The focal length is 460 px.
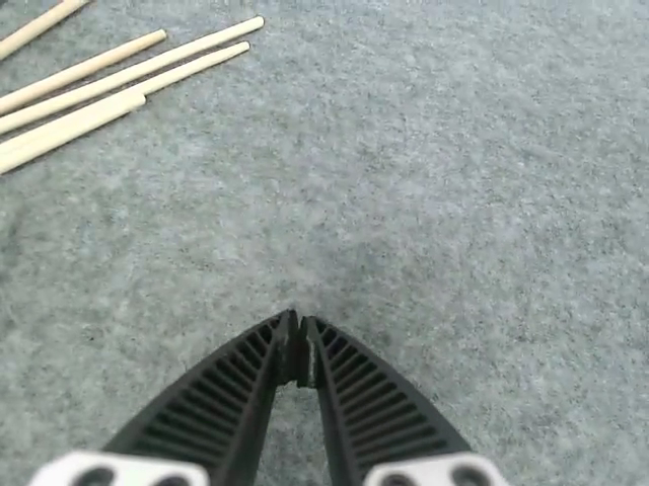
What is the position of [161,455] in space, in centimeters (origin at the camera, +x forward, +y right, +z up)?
(7.9, -2.7, -3.7)

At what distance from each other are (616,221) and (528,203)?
4.8 centimetres

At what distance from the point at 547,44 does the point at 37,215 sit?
30.5cm

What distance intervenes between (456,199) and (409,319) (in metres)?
0.069

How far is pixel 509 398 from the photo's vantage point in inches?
7.25

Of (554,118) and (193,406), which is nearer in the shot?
(193,406)

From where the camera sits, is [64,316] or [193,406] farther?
[64,316]

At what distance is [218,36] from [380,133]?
0.099 m

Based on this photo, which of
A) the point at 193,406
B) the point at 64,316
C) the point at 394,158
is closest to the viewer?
the point at 193,406

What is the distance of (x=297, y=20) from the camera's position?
0.860ft

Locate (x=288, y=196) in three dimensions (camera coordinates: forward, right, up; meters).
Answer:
(0.206, -0.014, 0.021)

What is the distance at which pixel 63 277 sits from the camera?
0.565ft

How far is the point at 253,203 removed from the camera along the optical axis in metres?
0.201

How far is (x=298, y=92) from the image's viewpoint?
0.771 feet

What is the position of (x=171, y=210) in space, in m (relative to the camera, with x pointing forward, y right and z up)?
(0.192, -0.062, 0.014)

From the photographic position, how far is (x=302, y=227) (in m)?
0.201

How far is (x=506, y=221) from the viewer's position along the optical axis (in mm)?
225

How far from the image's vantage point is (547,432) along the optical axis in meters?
0.181

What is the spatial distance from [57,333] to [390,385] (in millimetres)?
125

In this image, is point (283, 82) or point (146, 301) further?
point (283, 82)

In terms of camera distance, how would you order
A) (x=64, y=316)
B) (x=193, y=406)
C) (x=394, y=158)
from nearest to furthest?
(x=193, y=406) → (x=64, y=316) → (x=394, y=158)

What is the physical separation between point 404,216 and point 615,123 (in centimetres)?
15.9

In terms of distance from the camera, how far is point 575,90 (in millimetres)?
280
